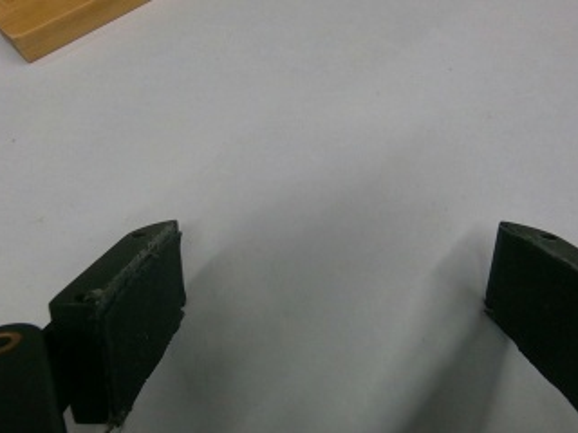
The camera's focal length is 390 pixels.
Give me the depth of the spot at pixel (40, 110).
14.3 cm
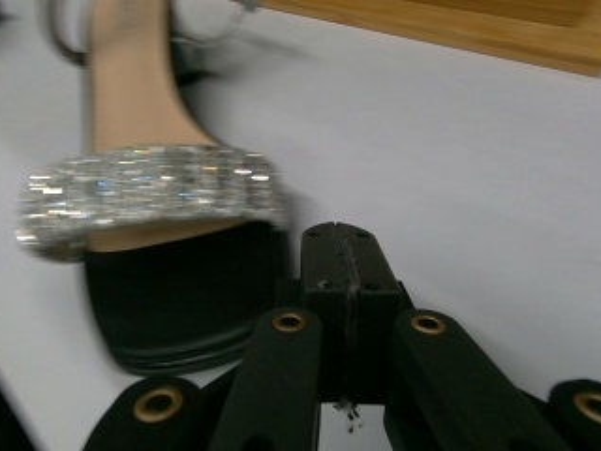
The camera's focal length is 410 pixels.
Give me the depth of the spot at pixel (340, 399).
7.9 cm
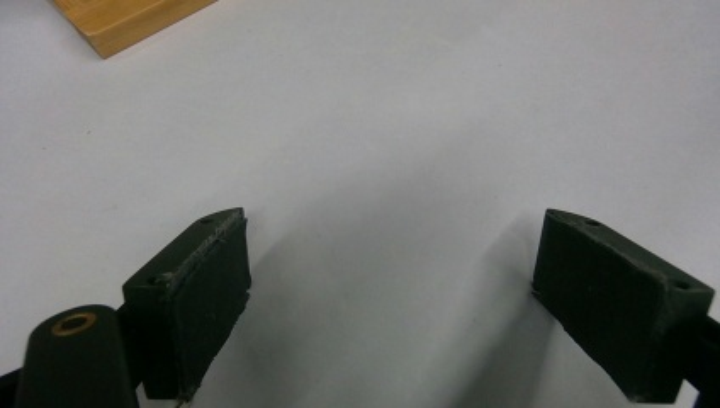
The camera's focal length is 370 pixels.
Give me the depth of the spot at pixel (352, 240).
11.8 cm
